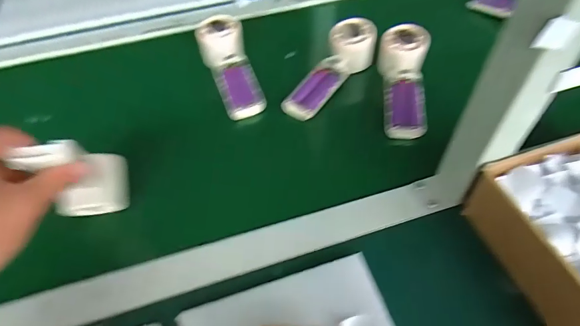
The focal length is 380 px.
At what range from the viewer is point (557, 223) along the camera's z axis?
325 millimetres

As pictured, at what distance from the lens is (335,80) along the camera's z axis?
0.522 meters

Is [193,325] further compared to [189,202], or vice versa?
[189,202]

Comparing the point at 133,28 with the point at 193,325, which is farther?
the point at 133,28

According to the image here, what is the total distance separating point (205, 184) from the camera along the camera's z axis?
67.4cm

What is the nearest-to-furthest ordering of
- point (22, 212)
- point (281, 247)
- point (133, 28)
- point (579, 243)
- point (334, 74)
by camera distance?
point (22, 212) → point (579, 243) → point (281, 247) → point (334, 74) → point (133, 28)

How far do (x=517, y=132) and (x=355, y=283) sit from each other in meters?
0.195

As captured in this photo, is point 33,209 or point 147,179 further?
point 147,179

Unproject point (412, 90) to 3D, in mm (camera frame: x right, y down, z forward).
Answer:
(156, -92, 490)

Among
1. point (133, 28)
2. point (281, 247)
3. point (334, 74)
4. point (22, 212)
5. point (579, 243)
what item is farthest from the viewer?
point (133, 28)

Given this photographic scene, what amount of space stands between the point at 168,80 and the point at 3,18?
0.298 metres

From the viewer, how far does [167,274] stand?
0.379 meters

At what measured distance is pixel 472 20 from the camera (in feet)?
1.693

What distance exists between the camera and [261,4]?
68.0 cm

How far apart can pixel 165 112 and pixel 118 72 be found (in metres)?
0.093

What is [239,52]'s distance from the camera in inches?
21.51

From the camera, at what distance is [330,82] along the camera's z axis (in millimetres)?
519

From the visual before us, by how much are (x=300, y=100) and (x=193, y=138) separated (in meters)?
0.246

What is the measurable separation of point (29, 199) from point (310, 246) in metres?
0.271

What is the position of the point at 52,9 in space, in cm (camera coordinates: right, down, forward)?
(-41.2, -26.6, 66.5)

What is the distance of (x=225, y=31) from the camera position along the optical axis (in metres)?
0.540

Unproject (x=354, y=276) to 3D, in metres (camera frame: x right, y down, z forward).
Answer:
(0.059, 0.104, 0.351)

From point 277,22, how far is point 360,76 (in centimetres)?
22.4
